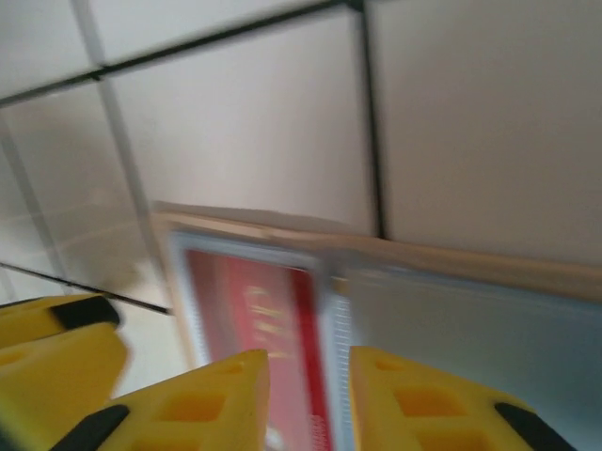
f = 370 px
Find the distance between point [417, 72] and the camera. (in m)
=> Approx. 0.076m.
Which is the more distant of point [569, 359] and point [72, 253]?
=> Point [72, 253].
Depth ordering question: point [526, 209] in front of point [245, 261] relative to the camera?
=> Yes.
